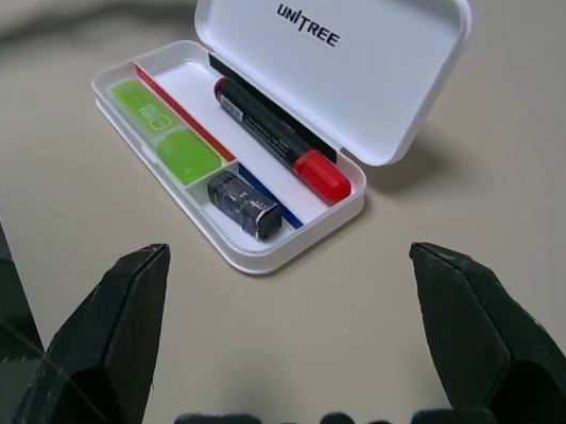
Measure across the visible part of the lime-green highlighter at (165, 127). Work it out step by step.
Real size ≈ 2.6 cm
Edge pixels: (148, 145), (177, 116)
Size in the image = √((177 - 148)² + (145 - 116)²) = 41 px
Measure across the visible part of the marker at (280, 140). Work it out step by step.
Real size ≈ 1.8 cm
Edge pixels: (270, 152), (291, 129)
Size in the image = √((291 - 270)² + (152 - 129)²) = 31 px
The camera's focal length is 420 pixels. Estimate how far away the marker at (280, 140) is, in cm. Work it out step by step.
Distance = focal length · real size / size in the image = 420 · 1.8 / 31 = 24.4 cm
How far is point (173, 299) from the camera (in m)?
0.198
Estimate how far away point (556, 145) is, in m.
0.252
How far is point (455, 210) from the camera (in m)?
0.225
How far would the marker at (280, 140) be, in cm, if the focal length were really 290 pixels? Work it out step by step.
Distance = focal length · real size / size in the image = 290 · 1.8 / 31 = 16.8 cm
